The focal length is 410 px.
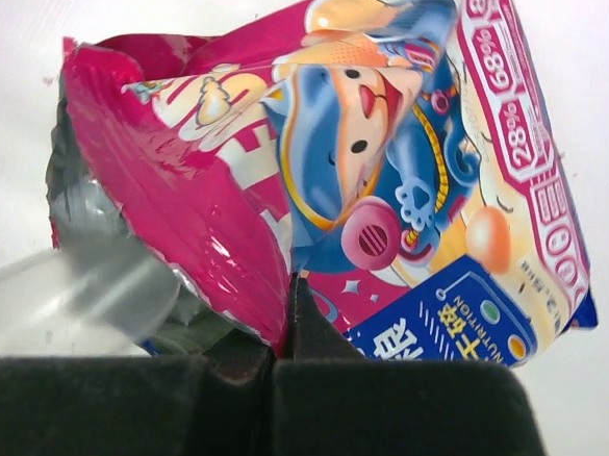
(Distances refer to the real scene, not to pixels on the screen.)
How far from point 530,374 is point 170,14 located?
0.493 meters

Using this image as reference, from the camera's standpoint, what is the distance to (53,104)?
0.388 meters

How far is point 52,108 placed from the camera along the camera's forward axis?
1.274 ft

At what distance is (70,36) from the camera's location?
15.04 inches

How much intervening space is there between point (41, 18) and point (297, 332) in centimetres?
43.8

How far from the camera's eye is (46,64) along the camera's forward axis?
1.264 feet

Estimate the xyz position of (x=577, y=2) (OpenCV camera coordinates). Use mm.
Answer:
(252, -208, 373)

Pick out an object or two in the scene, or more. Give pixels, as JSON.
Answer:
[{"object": "bag", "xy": [420, 168]}]

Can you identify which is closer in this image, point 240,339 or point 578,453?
point 240,339

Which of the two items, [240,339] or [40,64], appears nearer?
[240,339]

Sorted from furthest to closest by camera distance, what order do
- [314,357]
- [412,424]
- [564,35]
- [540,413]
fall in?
[540,413]
[564,35]
[314,357]
[412,424]

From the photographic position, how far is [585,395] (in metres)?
0.402

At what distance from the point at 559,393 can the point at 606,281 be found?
0.395 ft

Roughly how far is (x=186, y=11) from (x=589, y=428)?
56.8 cm

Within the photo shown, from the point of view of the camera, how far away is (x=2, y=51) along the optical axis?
385mm

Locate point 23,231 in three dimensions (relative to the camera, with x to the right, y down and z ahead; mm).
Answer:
(-275, 4, 398)

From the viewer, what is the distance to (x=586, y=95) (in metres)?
0.379

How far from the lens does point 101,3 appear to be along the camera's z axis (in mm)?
380
